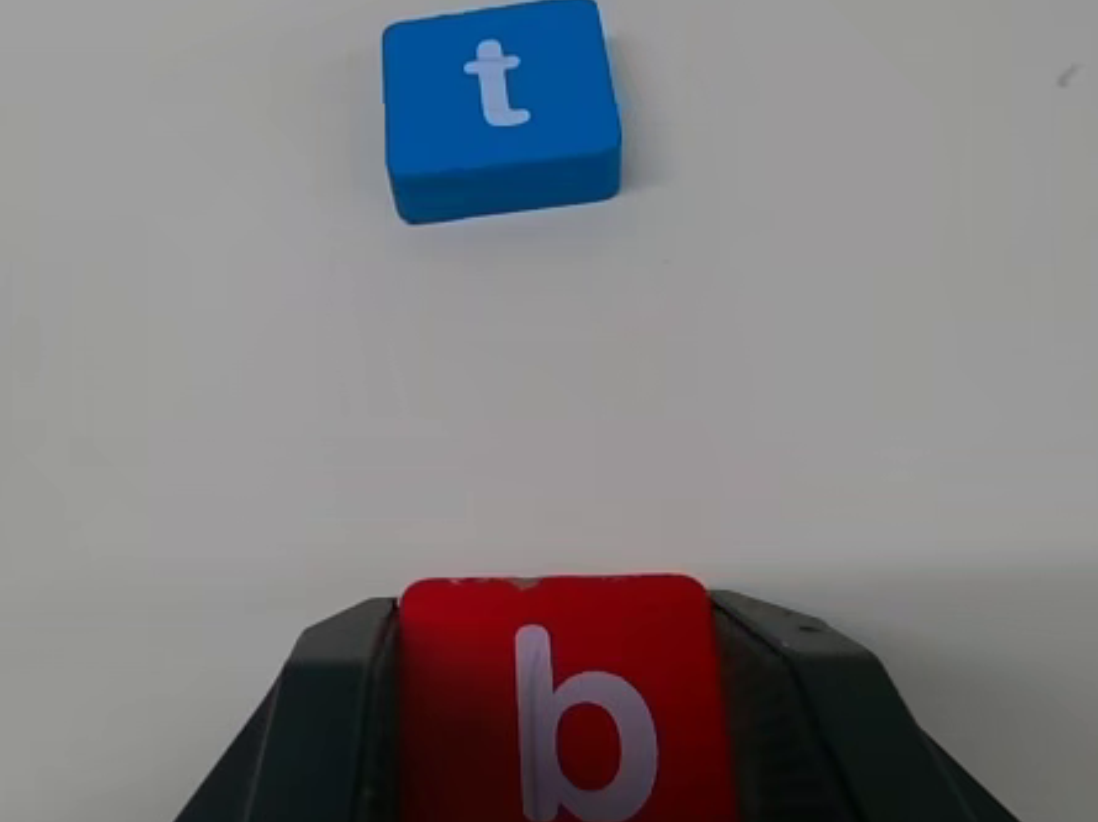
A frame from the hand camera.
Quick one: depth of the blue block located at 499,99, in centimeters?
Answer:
Close to 12.9cm.
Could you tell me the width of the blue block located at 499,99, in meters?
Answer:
I'd say 0.030m.
